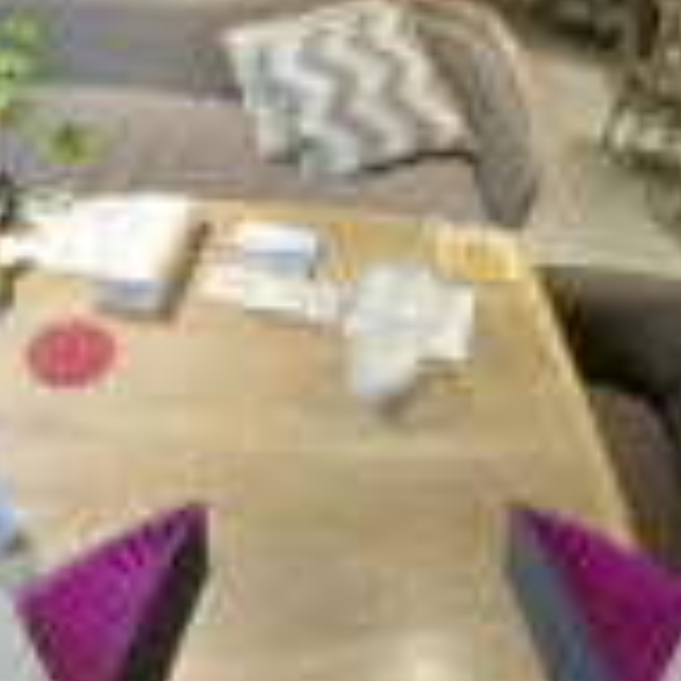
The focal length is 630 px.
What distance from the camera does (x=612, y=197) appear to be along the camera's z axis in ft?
8.303

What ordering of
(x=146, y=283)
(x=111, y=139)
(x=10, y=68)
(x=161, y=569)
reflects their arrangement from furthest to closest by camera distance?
1. (x=111, y=139)
2. (x=10, y=68)
3. (x=146, y=283)
4. (x=161, y=569)

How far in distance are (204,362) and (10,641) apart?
0.506 metres

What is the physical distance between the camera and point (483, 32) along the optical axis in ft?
4.564

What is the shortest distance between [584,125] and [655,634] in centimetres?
357.5

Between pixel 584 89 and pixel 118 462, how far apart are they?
4.083 meters

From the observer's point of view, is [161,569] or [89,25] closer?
[161,569]

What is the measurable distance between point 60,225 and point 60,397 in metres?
0.290

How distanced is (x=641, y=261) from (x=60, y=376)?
2149mm

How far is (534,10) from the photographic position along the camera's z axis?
5.256m

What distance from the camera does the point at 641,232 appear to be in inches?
91.48

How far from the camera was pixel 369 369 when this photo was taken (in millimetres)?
549

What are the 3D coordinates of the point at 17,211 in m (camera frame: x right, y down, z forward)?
(-0.358, -0.134, 0.617)

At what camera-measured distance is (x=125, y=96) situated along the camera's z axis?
1482mm

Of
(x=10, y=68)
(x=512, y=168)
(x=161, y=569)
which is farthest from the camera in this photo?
(x=512, y=168)

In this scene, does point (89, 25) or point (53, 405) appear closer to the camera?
point (53, 405)

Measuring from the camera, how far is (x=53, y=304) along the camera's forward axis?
24.22 inches

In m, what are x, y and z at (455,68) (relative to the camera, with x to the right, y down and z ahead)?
(0.278, -0.658, 1.404)

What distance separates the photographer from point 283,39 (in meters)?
1.358

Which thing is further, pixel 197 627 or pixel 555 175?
pixel 555 175

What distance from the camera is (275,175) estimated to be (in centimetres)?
132.7

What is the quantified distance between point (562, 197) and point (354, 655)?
2407mm

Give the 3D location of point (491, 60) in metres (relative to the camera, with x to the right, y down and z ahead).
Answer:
(0.357, -0.659, 1.353)
